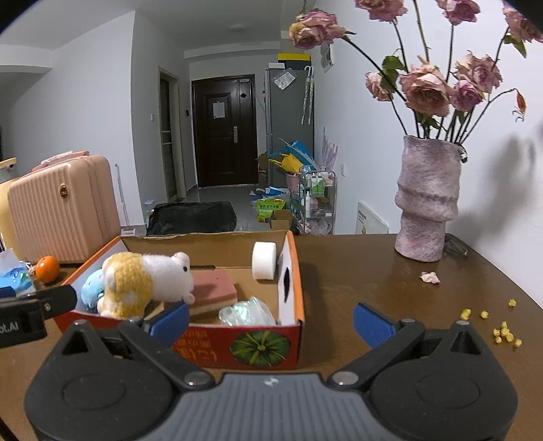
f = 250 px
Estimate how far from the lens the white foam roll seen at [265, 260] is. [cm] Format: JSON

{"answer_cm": 38}

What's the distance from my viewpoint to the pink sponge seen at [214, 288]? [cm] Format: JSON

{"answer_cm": 34}

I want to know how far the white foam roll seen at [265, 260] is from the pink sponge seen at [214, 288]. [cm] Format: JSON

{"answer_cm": 9}

